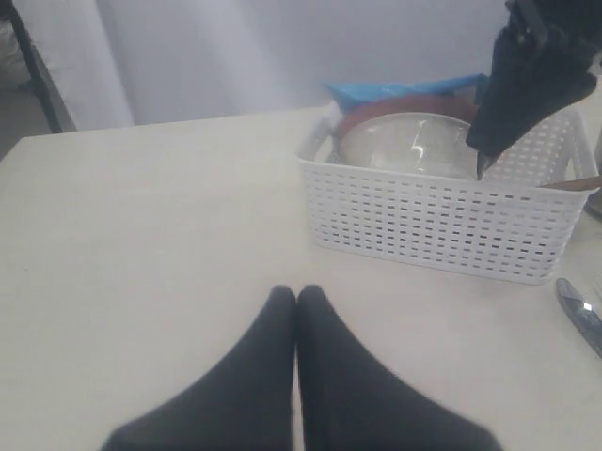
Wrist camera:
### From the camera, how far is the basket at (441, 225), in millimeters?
356 millimeters

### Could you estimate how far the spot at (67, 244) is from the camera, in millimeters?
449 millimeters

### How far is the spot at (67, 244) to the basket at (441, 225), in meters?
0.346 meters

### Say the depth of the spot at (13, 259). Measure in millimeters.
437 millimeters

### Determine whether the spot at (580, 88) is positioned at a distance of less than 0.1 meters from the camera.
No

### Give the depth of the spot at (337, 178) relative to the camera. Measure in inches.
14.5 inches

